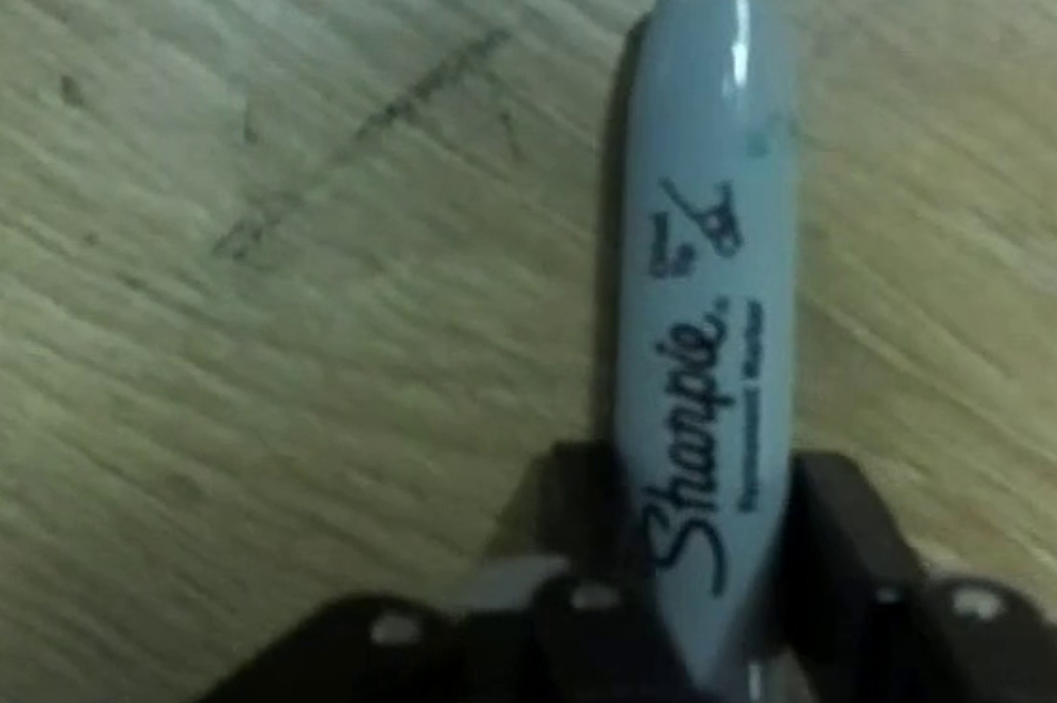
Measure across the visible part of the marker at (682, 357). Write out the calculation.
Actual size: about 2.0 cm
Edges: (614, 356), (791, 361)
Size in the image = sqrt((791 - 614)^2 + (361 - 356)^2) = 177 px
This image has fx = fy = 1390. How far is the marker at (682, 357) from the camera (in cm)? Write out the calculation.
Distance from the camera = focal length * actual size / size in the image = 1390 * 2.0 / 177 = 15.7 cm
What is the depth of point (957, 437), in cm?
17.0
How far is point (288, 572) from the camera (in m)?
0.17
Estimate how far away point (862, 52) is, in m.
0.17
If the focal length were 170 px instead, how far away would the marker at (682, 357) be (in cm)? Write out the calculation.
Distance from the camera = focal length * actual size / size in the image = 170 * 2.0 / 177 = 1.9 cm
